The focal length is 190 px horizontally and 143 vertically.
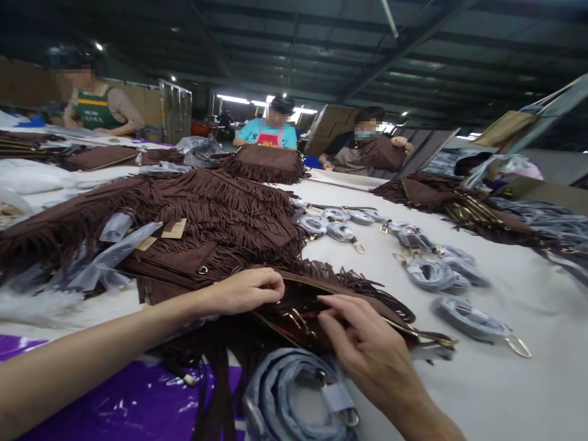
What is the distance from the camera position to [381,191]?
1.31m

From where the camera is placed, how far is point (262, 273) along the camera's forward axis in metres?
0.27

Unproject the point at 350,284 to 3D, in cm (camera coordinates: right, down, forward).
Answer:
(11.5, 18.5, 46.7)

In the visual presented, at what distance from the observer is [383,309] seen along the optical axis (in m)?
0.33

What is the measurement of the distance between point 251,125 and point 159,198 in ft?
5.18

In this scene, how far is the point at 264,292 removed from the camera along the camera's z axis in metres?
0.25

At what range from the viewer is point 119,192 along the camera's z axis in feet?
1.14

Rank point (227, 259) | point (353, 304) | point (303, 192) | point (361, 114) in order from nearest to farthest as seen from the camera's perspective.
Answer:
1. point (353, 304)
2. point (227, 259)
3. point (303, 192)
4. point (361, 114)

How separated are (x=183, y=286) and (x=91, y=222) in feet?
0.76

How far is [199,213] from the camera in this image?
407 mm

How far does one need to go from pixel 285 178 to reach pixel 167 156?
65.9cm

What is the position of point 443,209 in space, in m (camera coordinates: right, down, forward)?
(0.728, -0.078, 1.197)

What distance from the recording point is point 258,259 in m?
0.41

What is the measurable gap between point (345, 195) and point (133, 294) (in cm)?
106.2

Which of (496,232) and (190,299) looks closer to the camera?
(190,299)

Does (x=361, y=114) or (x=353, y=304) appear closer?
(x=353, y=304)

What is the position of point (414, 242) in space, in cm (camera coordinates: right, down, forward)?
(34.0, 8.7, 67.7)

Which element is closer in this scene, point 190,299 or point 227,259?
point 190,299

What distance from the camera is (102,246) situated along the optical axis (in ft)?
0.91

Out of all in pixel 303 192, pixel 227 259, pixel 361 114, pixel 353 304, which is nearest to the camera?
pixel 353 304

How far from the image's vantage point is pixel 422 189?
4.176 ft

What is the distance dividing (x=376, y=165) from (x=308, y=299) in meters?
1.24

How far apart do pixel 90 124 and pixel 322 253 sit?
2.07 metres
